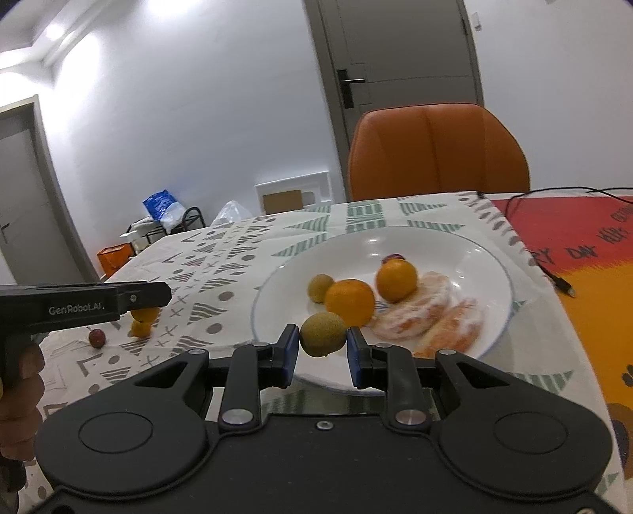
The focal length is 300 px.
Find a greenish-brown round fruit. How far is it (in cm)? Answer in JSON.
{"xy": [315, 284], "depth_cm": 26.9}
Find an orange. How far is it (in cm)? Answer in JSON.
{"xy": [350, 299], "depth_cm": 22.3}
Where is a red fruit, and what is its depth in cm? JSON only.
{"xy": [97, 336], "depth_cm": 27.9}
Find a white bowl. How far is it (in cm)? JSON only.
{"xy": [475, 273], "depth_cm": 22.9}
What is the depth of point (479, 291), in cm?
21.3
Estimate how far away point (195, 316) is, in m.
0.30
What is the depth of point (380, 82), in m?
1.37
